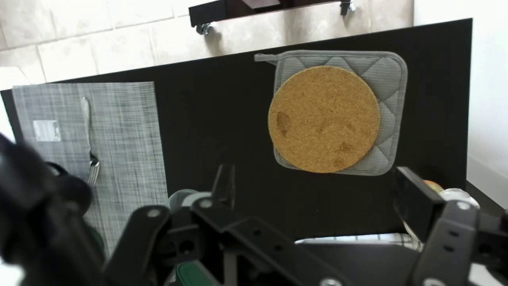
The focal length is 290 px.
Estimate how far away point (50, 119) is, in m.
0.619
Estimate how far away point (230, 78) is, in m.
0.514
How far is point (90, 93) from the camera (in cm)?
58.1
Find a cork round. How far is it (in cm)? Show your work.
Position in the image: (323, 114)
Endpoints: (268, 119), (379, 119)
Size in the image = 379 - 268 = 111 px
Real size: about 17.9 cm
Depth = focal length * real size / size in the image = 290 * 17.9 / 111 = 46.8 cm
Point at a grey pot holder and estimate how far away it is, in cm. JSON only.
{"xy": [380, 66], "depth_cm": 44.8}
